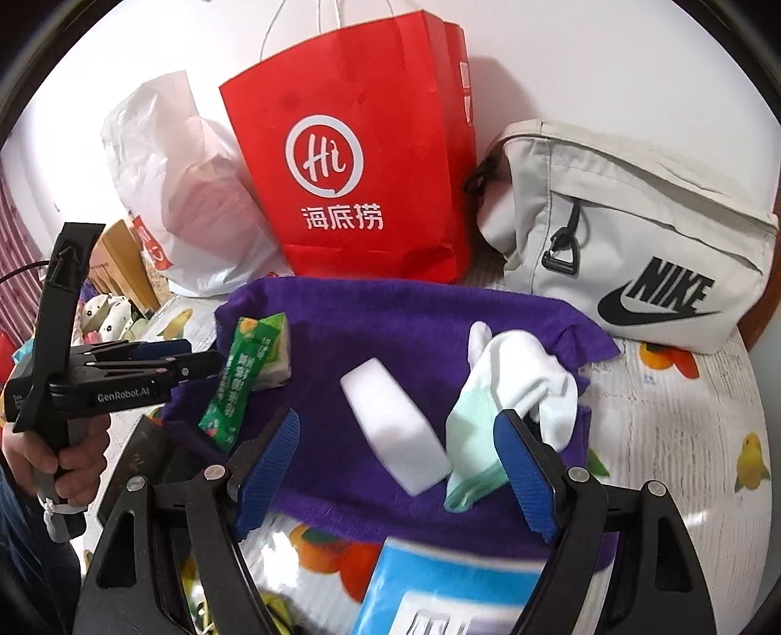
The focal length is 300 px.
Operator: If a robot misplaced the white sponge onto the white-and-mint sock at column 512, row 391's location, which direction in the image fixes it, left or right?
Robot: left
Operator: Would a robot that believes the white sponge is further right than the white-and-mint sock at column 512, row 391 in this view be mistaken?
Robot: yes
